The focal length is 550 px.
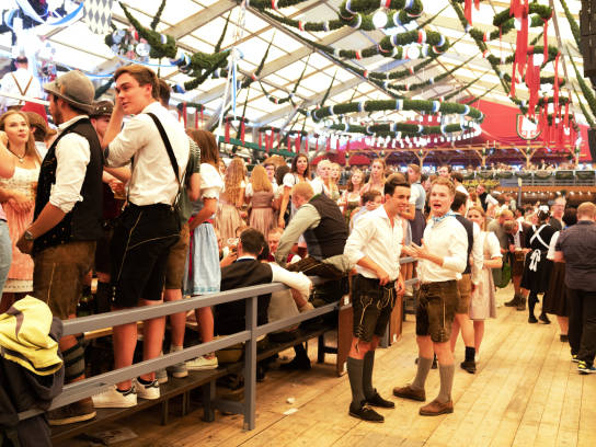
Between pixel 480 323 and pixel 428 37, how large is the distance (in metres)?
6.61

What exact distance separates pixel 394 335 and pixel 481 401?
160cm

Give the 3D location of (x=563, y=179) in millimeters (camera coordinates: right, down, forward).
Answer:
(11749, -1961, 24328)

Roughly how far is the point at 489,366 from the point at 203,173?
3.33 meters

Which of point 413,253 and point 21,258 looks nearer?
point 21,258

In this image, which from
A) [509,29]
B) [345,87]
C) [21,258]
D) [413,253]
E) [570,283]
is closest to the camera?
[21,258]

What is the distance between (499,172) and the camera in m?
25.4

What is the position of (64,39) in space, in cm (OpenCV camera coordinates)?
(-630, -494, 1488)

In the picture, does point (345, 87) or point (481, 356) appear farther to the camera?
point (345, 87)

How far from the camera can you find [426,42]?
10069mm

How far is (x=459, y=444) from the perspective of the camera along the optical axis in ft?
10.4

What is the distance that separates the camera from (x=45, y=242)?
2.21 m

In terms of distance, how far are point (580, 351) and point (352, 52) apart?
368 inches

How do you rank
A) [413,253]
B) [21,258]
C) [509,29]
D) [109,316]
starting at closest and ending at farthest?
[109,316] < [21,258] < [413,253] < [509,29]

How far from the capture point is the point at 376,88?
83.4 ft

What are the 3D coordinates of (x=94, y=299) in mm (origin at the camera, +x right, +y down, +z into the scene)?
(-1193, 447, 3241)

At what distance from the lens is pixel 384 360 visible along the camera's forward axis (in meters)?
4.88

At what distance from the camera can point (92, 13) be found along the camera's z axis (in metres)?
5.96

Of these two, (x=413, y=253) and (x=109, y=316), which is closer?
(x=109, y=316)

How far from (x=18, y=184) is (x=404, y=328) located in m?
4.61

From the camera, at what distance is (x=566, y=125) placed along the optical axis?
492 inches

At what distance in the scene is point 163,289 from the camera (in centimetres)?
289

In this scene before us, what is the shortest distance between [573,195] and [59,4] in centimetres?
2302
